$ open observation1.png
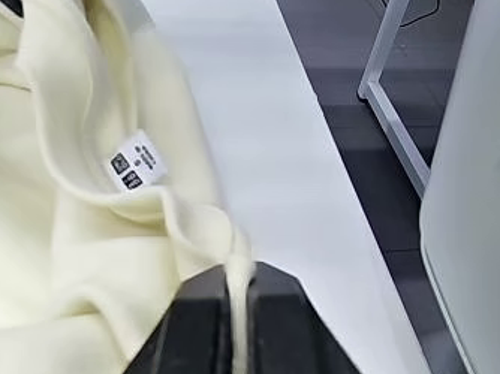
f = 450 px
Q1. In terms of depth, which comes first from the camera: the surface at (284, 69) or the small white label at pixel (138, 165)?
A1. The small white label at pixel (138, 165).

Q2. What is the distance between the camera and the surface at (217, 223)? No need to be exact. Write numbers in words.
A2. One hundred seventeen millimetres.

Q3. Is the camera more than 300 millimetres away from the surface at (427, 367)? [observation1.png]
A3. No.

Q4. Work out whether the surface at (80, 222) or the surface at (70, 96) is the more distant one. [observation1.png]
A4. The surface at (70, 96).

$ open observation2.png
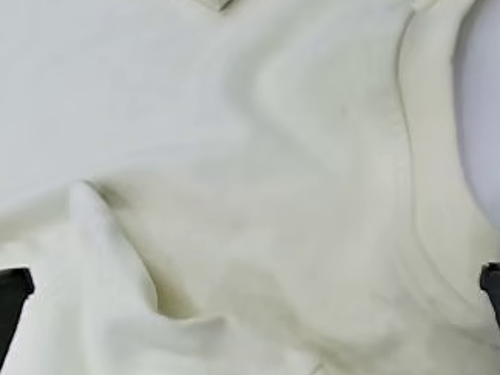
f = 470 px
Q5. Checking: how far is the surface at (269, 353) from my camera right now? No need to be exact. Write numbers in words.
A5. One hundred thirty-nine millimetres.

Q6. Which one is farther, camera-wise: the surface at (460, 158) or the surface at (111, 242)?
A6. The surface at (111, 242).

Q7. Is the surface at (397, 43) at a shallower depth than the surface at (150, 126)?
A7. Yes.

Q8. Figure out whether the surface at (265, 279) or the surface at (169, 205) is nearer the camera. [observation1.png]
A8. The surface at (265, 279).

